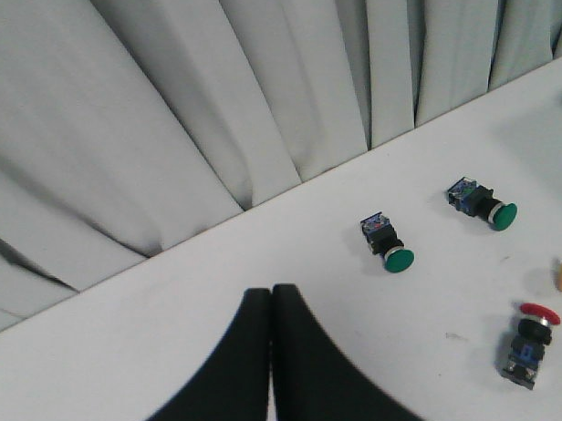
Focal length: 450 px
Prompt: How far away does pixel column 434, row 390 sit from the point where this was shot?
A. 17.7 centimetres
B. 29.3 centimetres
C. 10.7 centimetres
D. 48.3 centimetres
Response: D

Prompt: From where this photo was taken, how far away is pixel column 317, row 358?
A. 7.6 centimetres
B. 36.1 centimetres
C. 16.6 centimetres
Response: A

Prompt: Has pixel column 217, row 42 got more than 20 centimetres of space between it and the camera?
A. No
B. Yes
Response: B

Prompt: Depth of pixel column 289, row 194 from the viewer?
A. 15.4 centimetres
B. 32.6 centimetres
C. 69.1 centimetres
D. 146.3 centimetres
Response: C

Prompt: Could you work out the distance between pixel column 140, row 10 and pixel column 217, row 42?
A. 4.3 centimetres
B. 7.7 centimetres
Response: B

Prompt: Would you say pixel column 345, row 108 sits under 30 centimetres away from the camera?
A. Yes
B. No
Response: B

